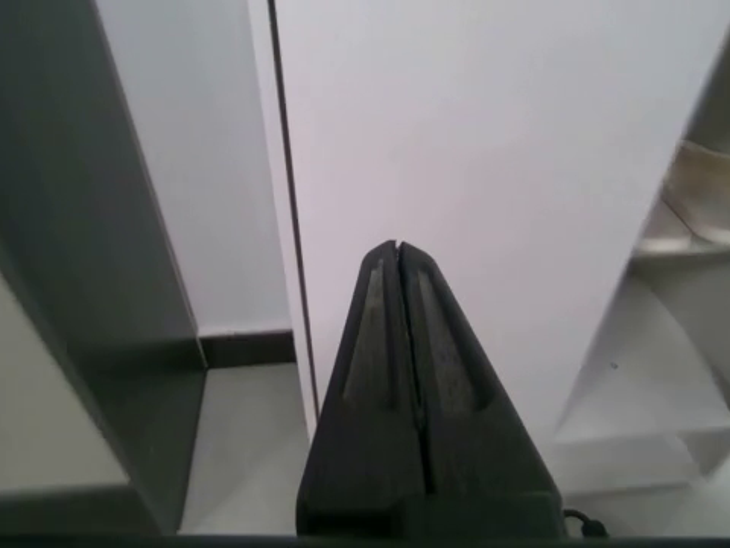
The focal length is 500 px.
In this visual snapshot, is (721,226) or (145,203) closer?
(721,226)

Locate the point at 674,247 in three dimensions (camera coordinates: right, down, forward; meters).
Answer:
(0.256, -0.022, 0.413)

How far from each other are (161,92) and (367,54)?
1.076 ft

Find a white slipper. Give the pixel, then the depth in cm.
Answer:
[709, 221], 43.0 cm

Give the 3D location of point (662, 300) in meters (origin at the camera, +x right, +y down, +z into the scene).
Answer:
(0.385, 0.035, 0.646)

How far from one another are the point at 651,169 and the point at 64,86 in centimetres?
42.2

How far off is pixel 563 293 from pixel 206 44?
1.276 ft

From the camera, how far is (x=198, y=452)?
63.9 cm

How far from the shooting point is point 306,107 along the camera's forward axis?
26.4 cm

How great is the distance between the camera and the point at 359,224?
31.4cm

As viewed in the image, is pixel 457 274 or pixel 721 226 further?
pixel 721 226

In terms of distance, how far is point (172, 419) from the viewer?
1.894 feet

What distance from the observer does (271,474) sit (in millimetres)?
617

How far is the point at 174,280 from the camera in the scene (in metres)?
0.618

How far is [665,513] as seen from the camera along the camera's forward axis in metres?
0.588

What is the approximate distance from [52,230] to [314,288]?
194 millimetres

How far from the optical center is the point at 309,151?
280mm

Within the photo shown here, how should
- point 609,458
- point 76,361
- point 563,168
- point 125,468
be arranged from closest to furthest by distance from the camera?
point 563,168
point 76,361
point 125,468
point 609,458
